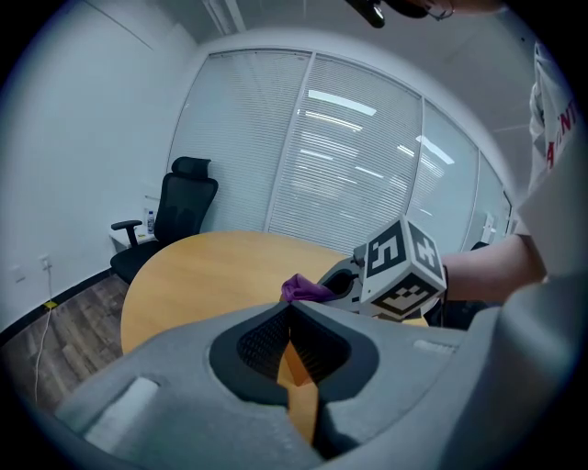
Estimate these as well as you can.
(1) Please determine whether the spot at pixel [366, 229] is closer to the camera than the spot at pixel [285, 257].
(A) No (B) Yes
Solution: (A)
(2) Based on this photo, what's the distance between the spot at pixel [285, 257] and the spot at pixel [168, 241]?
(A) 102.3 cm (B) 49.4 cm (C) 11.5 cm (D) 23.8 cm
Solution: (A)
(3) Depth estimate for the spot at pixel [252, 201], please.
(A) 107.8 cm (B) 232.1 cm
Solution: (A)
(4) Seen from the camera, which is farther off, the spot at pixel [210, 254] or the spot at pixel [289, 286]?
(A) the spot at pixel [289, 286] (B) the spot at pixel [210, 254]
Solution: (B)
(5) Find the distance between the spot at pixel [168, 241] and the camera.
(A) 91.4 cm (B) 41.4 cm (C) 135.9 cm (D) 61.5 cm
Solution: (A)
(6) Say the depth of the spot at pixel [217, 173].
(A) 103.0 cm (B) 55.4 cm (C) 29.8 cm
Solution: (A)
